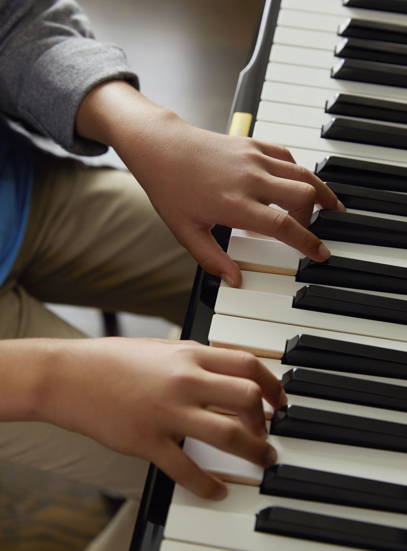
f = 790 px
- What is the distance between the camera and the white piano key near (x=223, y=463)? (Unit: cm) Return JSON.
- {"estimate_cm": 46.7}
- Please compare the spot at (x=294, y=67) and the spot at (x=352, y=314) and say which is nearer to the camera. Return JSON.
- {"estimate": "spot at (x=352, y=314)"}
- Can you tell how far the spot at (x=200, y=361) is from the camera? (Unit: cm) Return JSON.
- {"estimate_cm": 47.8}
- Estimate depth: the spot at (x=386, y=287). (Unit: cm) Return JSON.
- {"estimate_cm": 52.1}
